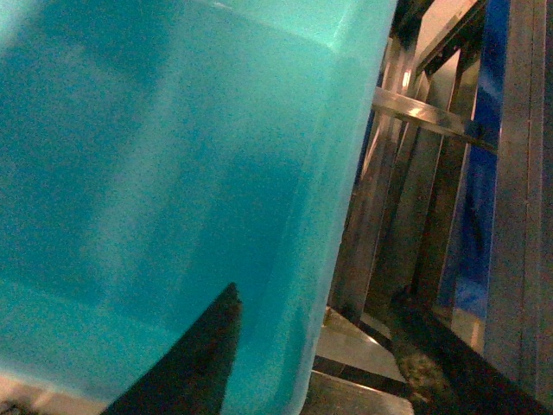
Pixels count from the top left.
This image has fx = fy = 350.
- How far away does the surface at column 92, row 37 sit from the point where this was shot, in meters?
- Approximately 0.214 meters.
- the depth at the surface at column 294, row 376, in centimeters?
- Somewhere near 10.9 centimeters.
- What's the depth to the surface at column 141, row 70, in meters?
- Depth: 0.210 meters.
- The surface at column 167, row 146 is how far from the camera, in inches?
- That's 8.4 inches.
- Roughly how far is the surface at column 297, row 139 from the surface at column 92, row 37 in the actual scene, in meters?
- 0.143 meters or so.
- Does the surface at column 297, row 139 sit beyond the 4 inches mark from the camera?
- yep
